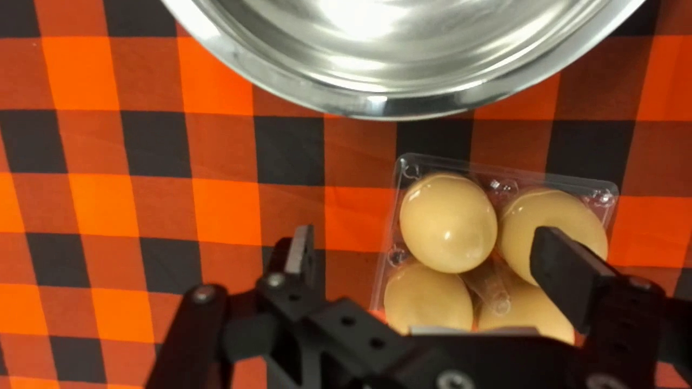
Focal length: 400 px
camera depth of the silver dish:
19.4 cm
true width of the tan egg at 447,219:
4.2 cm
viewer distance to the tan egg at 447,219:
17.4 cm
